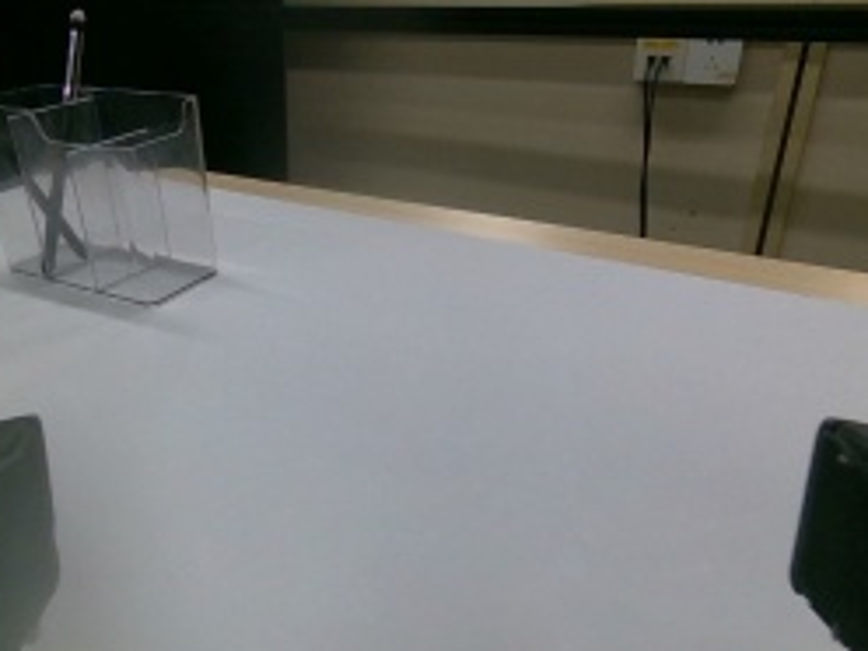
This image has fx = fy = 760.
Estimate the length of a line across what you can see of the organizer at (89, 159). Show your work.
True span: about 11.8 cm
Opposite edges: (79, 94), (105, 292)
Apparent span = sqrt((105 - 79)^2 + (292 - 94)^2) = 200 px
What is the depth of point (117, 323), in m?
0.40
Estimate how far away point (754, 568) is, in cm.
22.7
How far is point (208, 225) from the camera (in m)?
0.43
